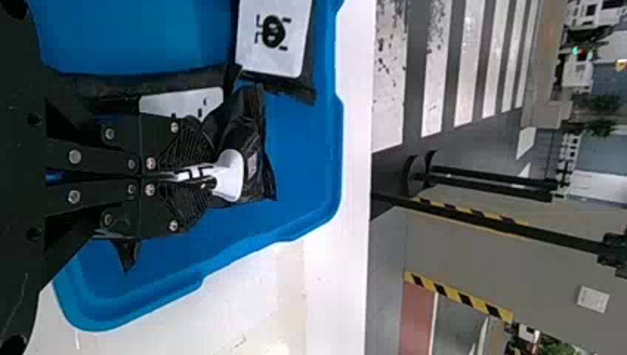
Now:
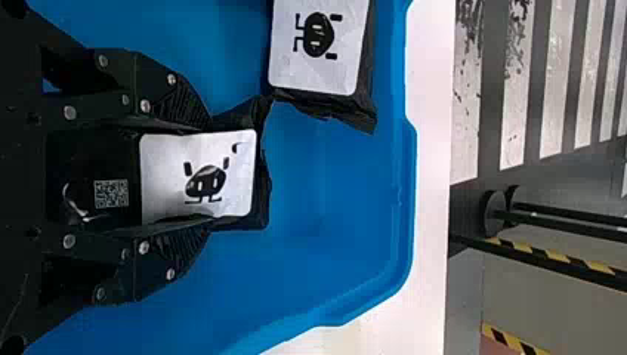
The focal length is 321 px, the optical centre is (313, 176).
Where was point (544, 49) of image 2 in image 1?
[460, 27]
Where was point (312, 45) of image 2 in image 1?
[269, 39]
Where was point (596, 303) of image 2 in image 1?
[489, 246]
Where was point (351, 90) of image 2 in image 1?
[297, 74]
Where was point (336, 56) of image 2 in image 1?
[287, 48]
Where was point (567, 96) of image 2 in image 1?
[477, 71]
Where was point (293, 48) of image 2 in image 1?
[254, 40]
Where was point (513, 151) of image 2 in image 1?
[433, 120]
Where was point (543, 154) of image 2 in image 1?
[457, 123]
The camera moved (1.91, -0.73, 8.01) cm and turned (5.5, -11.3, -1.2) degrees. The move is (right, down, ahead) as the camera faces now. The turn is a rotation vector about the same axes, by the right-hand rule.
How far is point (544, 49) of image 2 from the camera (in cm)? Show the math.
Match in image 1: (460, 27)
Lens distortion: small
With the camera's turn undone = (460, 27) rotated by (-5.5, 11.3, 1.2) degrees = (540, 52)
Shift in x = 540 - 544 = -4 px, too small to triangulate
Depth ≈ 245.4 cm
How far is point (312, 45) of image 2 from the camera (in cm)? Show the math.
Match in image 1: (269, 39)
Lens distortion: small
With the camera's turn undone = (269, 39) rotated by (-5.5, 11.3, 1.2) degrees = (336, 75)
Shift in y = 75 - 45 = 30 px
Pixels from centre = 75 - 176 = -101 px
Depth = (focal length × move down - pixels from centre × move ahead) / shift = (321 × (-0.73) - (-101) × 8.01) / 30 = (-234.33 - (-809.01)) / 30 = 574.68 / 30 = 19.2 cm
